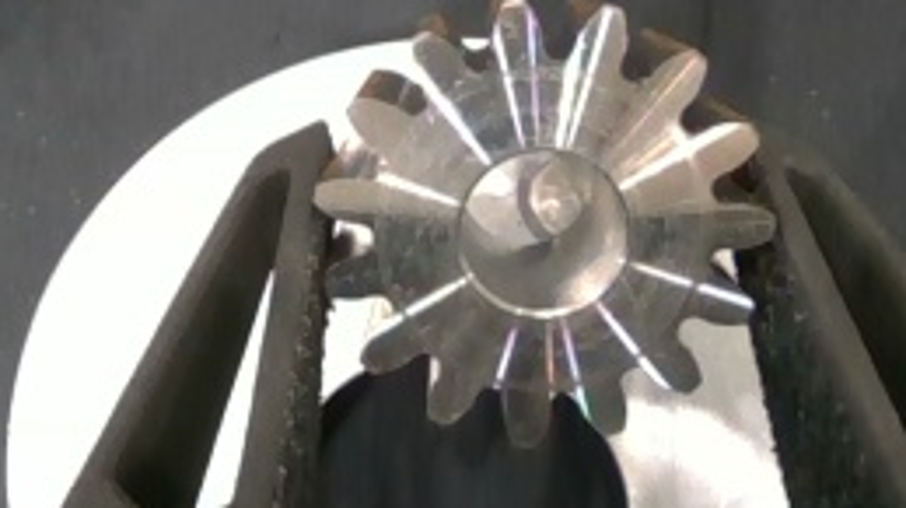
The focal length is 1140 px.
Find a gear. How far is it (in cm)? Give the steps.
Location: (526, 173)
Opposite edges: (386, 297), (743, 126)
Span in the image = √((743 - 386)² + (297 - 126)²) = 396 px
Actual span ≈ 3.7 cm
Depth = focal length · actual span / span in the image = 1140 · 3.7 / 396 = 10.7 cm
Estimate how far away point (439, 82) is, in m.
0.106
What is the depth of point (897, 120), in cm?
15.6
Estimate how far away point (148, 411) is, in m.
0.086
